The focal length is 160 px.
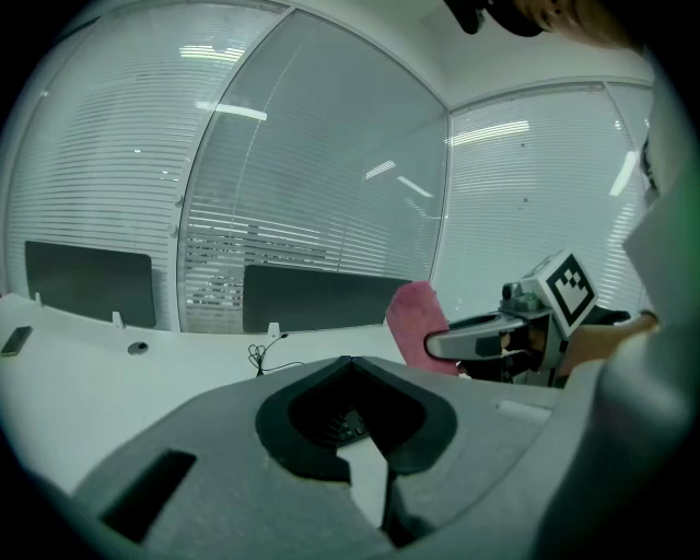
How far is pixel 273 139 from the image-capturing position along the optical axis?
44.1 cm

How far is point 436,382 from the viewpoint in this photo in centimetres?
6.7

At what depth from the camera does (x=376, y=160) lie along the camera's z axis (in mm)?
655

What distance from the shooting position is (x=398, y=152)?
70.6cm

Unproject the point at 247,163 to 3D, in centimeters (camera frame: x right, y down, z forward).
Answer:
(-33.3, -37.0, 42.3)

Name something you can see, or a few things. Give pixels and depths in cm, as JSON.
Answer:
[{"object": "cloth", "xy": [416, 325], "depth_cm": 17.1}]

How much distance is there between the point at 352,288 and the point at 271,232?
14.81 inches

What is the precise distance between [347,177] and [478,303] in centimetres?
92.2

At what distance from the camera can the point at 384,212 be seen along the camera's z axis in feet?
2.412

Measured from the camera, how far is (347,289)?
2.189 ft

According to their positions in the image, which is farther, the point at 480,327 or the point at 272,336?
the point at 272,336

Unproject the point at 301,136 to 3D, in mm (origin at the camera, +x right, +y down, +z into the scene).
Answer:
(-178, -515, 481)

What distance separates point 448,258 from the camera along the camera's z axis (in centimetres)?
93.2

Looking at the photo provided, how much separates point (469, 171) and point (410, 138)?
1.426 feet

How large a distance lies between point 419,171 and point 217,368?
1.210 metres

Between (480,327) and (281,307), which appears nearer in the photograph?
(480,327)

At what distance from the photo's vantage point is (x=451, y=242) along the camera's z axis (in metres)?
0.923

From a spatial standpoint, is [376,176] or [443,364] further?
[376,176]
